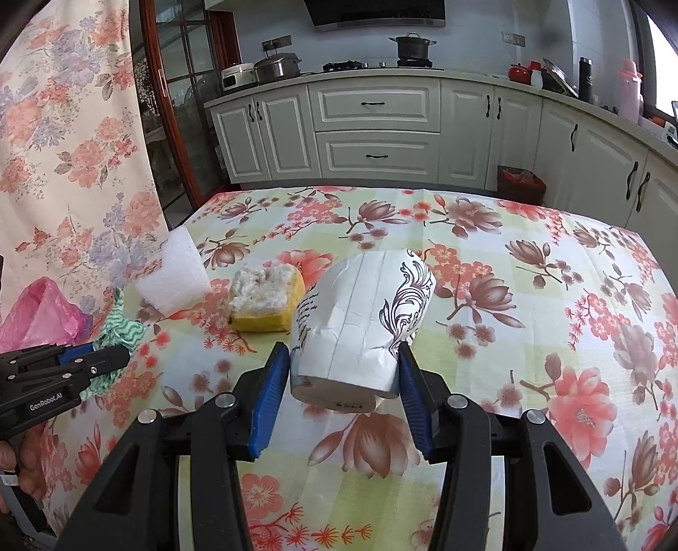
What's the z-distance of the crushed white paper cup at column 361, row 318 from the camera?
109 millimeters
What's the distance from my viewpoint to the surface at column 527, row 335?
178 millimeters
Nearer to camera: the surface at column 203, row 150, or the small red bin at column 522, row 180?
the small red bin at column 522, row 180
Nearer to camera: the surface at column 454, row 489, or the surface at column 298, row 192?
the surface at column 454, row 489
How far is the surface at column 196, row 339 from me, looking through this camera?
219 millimeters
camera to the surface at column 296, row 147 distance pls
1579 millimeters
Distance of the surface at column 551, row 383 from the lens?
144 millimeters
